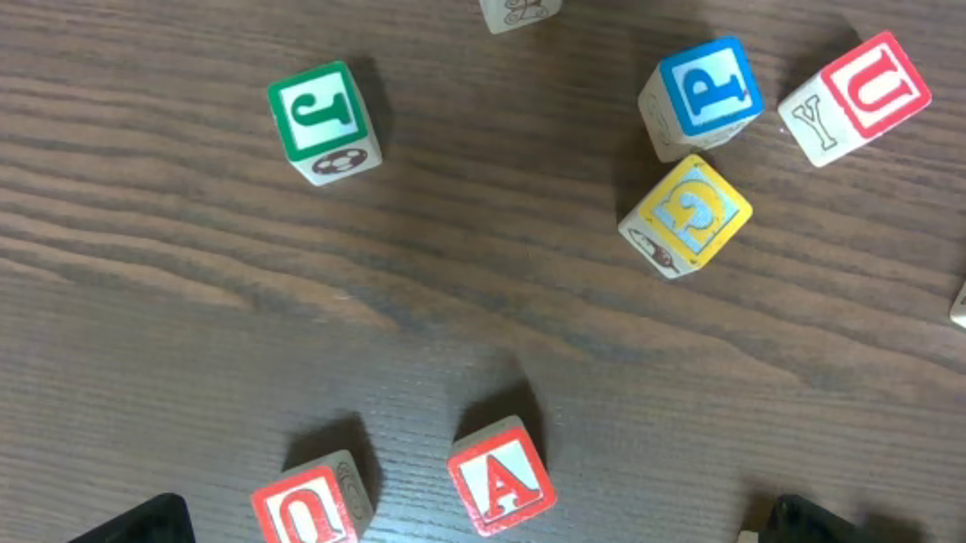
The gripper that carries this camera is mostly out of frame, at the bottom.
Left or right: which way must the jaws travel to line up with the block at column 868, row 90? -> Right
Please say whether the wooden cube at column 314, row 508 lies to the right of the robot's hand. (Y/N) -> N
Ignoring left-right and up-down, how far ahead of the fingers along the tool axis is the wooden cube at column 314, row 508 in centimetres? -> 8.0 centimeters
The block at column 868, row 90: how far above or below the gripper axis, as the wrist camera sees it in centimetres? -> Up by 5.7 centimeters
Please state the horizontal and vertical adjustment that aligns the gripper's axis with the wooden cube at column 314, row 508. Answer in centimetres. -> Left by 5.3 centimeters, then down by 7.2 centimeters
